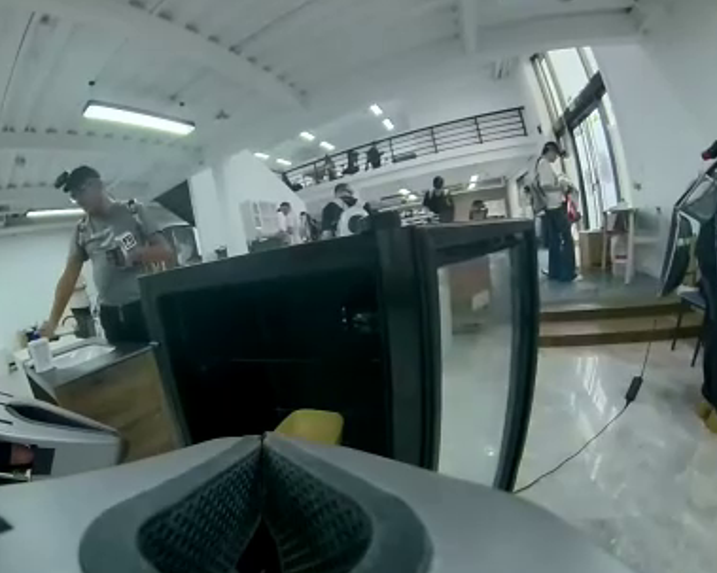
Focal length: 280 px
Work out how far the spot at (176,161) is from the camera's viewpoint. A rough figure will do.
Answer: 3.5 m
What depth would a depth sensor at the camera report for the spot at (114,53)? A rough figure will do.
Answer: 1.3 m
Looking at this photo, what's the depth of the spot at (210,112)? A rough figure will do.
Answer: 2.7 m
